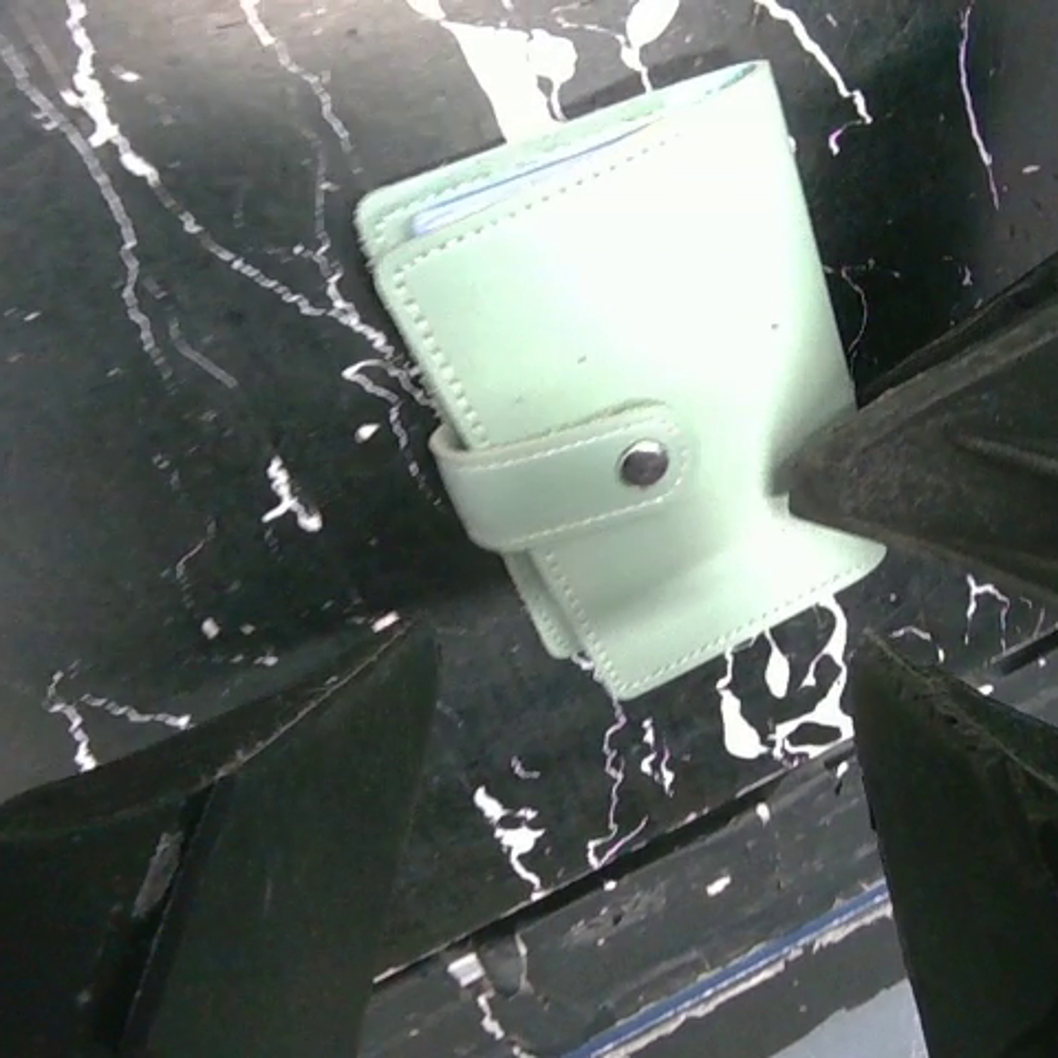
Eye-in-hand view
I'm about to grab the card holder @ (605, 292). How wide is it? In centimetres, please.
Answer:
Roughly 7.8 centimetres.
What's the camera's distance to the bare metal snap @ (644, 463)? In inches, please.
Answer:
About 6.2 inches from the camera.
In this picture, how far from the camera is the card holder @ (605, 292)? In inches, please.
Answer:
I'd estimate 5.8 inches.
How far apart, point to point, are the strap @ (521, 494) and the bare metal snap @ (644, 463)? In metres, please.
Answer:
Roughly 0.023 metres.
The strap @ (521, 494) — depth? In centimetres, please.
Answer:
That's 15.5 centimetres.
